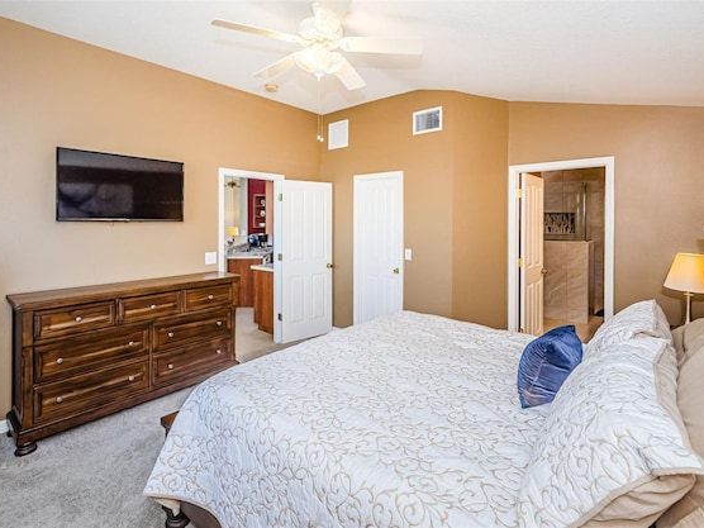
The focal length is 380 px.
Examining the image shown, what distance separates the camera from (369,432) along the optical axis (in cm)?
136

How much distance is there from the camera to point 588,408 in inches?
40.4

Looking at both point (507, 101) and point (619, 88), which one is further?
point (507, 101)

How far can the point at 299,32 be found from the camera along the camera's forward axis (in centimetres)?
230

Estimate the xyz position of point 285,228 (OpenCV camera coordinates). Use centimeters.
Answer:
(-82, -44, 469)

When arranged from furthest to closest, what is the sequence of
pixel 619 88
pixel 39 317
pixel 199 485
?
pixel 619 88
pixel 39 317
pixel 199 485

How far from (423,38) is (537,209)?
9.00ft

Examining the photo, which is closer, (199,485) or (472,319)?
(199,485)

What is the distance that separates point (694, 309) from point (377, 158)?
11.1ft

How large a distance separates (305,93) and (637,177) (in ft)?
11.4

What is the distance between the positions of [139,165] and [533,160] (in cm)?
394

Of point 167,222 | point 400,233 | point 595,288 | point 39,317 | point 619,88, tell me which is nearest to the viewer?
point 39,317

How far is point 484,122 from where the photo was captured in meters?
4.13

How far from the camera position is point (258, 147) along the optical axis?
4485 millimetres

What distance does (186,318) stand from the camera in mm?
3365

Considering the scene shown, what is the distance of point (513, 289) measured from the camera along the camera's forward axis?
4.39 m

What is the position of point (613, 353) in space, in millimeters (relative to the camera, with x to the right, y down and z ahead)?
(912, 314, 1350)

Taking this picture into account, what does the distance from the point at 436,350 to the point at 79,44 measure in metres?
3.64

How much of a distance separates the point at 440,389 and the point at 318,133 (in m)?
4.27

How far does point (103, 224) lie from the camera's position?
328cm

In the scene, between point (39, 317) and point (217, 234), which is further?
point (217, 234)

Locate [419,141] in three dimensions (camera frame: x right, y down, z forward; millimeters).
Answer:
(755, -1371, 4288)

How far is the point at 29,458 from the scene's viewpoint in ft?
7.91
